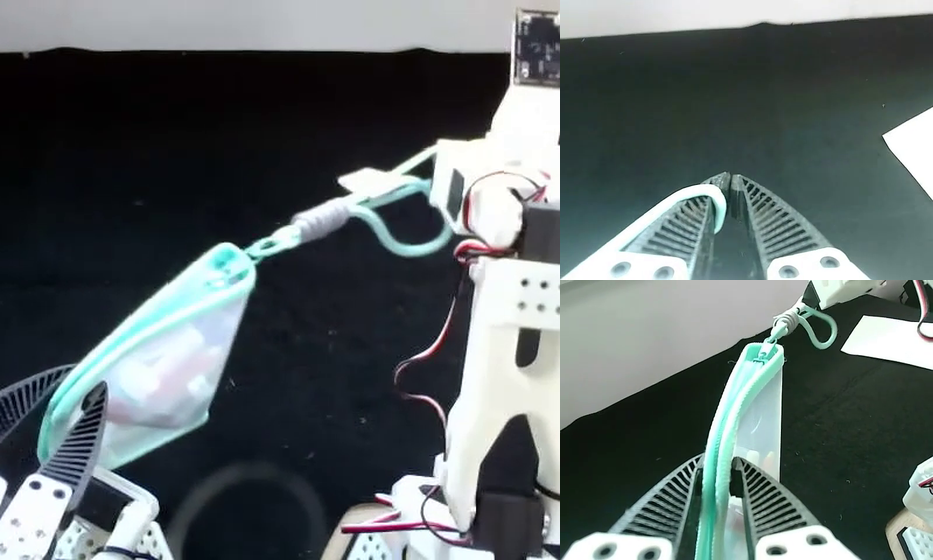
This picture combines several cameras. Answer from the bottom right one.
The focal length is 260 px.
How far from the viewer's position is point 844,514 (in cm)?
38.5

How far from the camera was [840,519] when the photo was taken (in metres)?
0.38

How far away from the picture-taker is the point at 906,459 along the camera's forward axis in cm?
39.7

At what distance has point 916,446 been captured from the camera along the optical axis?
403 mm
